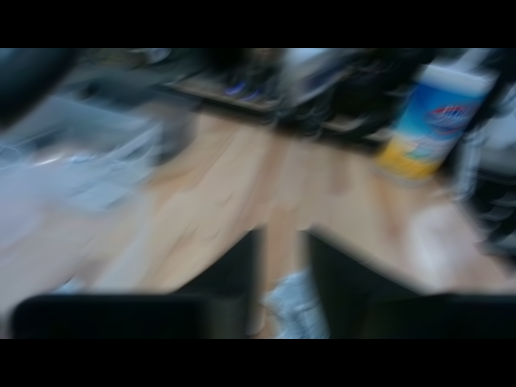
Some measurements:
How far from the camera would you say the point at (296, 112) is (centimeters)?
61.7 centimetres
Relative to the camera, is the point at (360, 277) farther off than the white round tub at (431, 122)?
No
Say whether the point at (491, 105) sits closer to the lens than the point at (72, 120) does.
No
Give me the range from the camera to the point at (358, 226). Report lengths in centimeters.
38.3 centimetres
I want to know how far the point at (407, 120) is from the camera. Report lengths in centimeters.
47.8 centimetres
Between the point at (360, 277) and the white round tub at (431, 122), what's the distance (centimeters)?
49.4 centimetres
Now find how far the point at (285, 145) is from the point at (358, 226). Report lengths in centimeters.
24.9 centimetres
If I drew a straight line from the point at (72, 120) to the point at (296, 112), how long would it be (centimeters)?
44.1 centimetres
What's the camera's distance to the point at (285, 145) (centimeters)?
56.0 centimetres
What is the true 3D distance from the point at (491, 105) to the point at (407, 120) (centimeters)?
17.7 centimetres
